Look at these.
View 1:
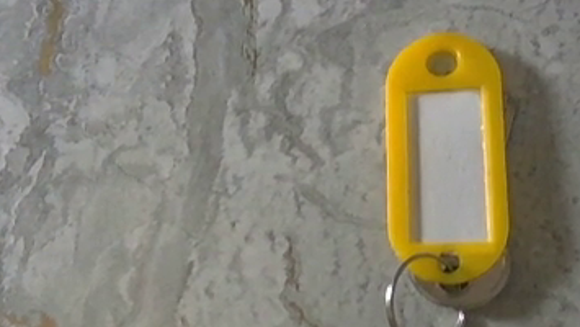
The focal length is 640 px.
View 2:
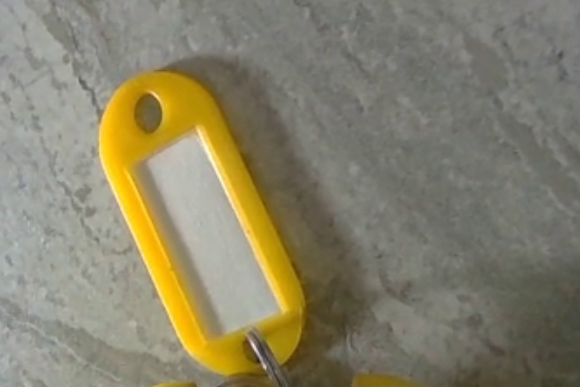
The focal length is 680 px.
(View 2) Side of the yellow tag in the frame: left.
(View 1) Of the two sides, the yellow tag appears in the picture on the right.
